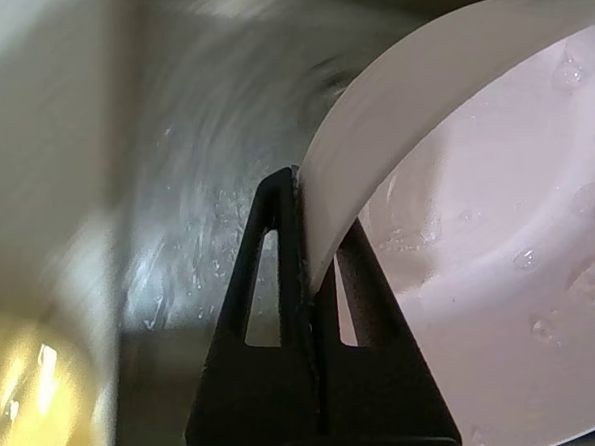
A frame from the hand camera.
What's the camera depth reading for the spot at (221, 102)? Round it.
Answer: 0.54 m
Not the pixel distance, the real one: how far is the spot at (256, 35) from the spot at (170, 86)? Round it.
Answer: 0.11 m
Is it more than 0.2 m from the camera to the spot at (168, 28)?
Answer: yes
